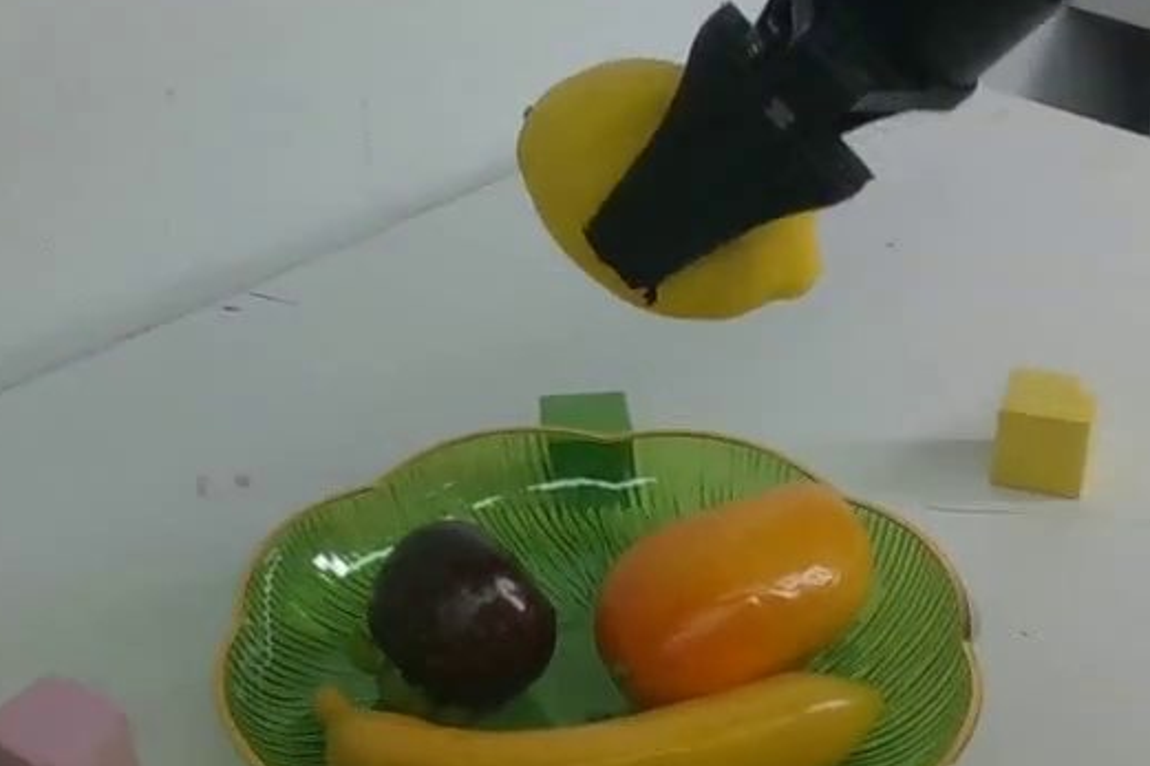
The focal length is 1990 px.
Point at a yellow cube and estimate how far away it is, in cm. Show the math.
Position in the image: (1047, 400)
Opposite edges: (1035, 490), (1053, 372)
Apparent span = √((1053 - 1035)² + (490 - 372)²) = 119 px
Physical span ≈ 4.7 cm
Distance = focal length · physical span / apparent span = 1990 · 4.7 / 119 = 78.6 cm
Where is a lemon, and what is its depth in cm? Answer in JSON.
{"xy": [594, 120], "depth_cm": 55.2}
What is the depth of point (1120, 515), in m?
0.775
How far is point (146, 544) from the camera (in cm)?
77.9
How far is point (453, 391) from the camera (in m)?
0.875
